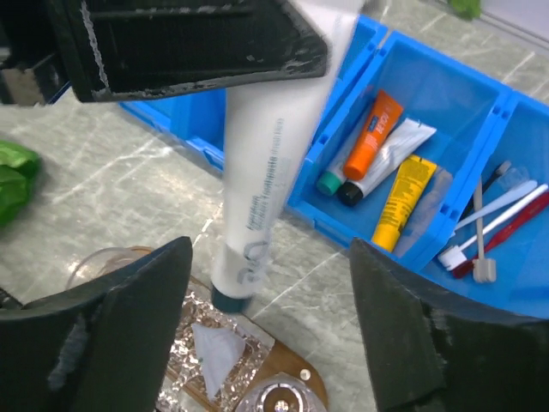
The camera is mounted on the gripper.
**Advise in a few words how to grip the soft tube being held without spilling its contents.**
Hold gently, without squeezing.

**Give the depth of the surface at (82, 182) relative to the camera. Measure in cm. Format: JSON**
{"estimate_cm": 46.2}

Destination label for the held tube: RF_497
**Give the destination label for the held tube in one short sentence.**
The held tube's destination label is RF_497.

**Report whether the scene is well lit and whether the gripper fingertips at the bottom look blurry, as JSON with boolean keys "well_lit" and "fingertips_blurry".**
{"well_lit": true, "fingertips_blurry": true}

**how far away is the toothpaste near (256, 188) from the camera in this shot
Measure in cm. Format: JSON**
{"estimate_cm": 15.0}

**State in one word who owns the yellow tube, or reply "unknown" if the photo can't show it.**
Unknown

